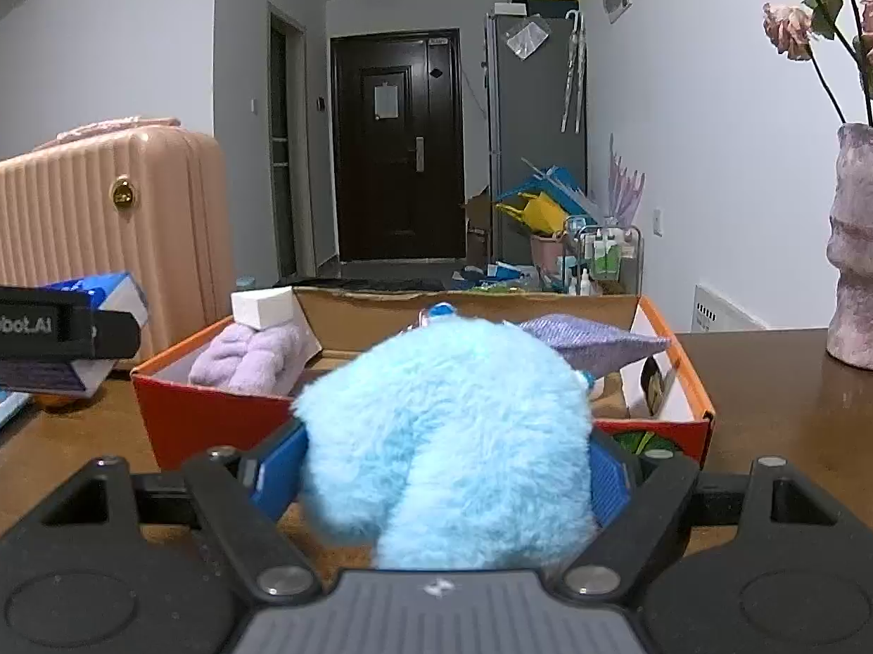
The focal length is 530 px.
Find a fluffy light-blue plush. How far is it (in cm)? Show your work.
Position in the image: (451, 437)
Endpoints: (307, 447), (590, 436)
Span in the image = sqrt((590 - 307)^2 + (447 - 436)^2) = 283 px
True span: about 6.7 cm
Depth = focal length * true span / span in the image = 530 * 6.7 / 283 = 12.5 cm
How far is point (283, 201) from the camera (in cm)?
364.9
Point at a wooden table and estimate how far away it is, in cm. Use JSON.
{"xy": [827, 465], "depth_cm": 26.3}
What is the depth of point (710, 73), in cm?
115.5
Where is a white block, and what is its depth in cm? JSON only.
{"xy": [262, 308], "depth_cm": 31.5}
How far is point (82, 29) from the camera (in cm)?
222.5
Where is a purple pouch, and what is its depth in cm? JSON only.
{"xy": [588, 338], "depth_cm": 26.3}
